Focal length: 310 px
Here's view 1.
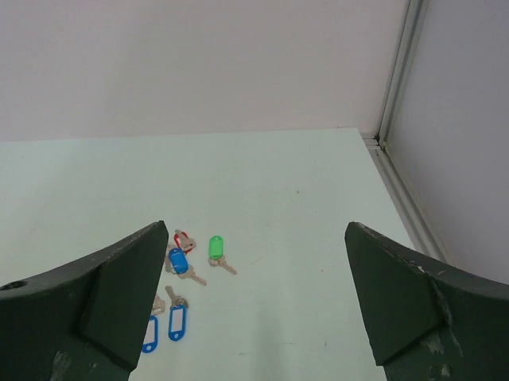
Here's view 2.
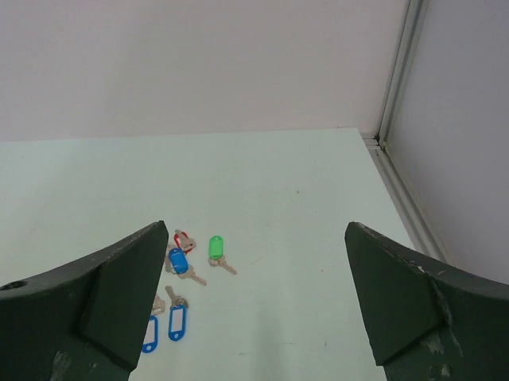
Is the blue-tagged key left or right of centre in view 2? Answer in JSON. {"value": "left"}
